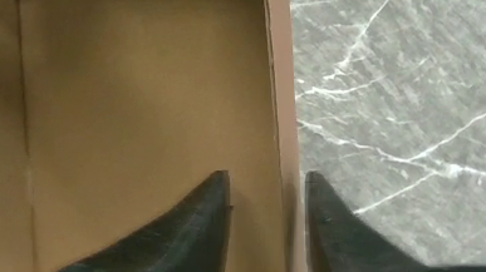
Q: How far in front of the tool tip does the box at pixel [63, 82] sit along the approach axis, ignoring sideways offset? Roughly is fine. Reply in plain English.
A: Along the gripper's pointing direction, the box at pixel [63, 82] lies ahead of the fingertips by 6 centimeters.
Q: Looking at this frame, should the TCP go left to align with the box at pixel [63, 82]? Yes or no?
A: yes
